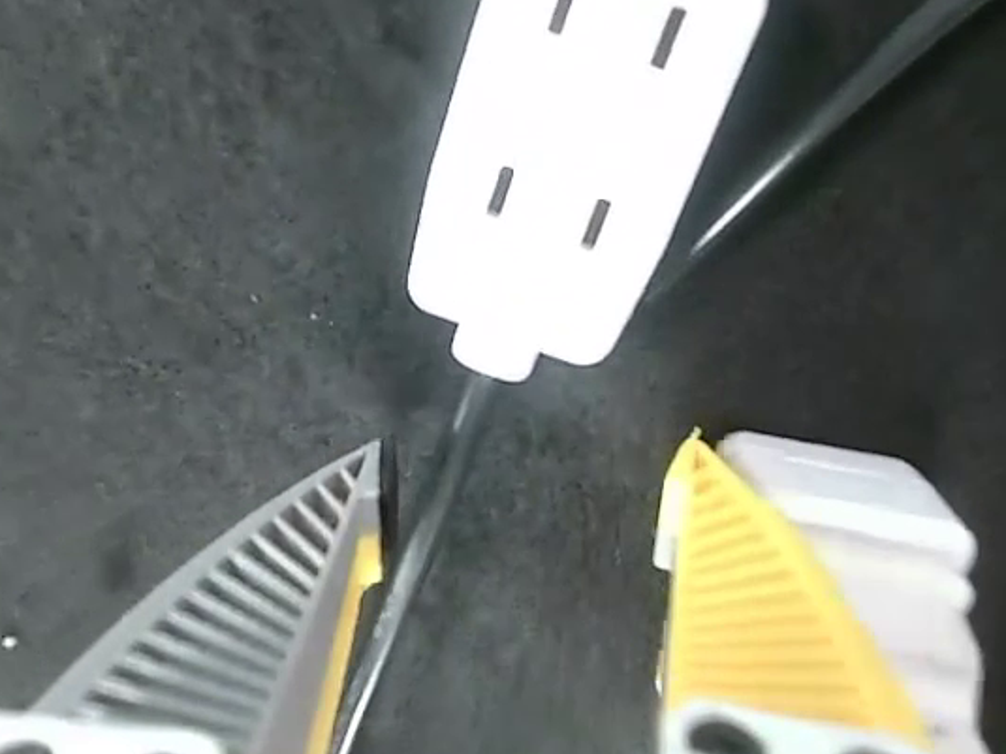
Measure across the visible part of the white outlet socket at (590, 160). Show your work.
Real span ≈ 3.0 cm
Opposite edges: (446, 114), (689, 192)
Span in pixels = √((689 − 446)² + (192 − 114)²) = 255 px
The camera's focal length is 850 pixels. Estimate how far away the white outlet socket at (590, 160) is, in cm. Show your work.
Distance = focal length × real span / span in pixels = 850 × 3.0 / 255 = 10.0 cm
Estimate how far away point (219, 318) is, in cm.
13.5
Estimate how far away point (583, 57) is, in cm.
9.9
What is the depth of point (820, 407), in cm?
12.5
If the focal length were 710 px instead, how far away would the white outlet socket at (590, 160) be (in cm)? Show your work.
Distance = focal length × real span / span in pixels = 710 × 3.0 / 255 = 8.4 cm
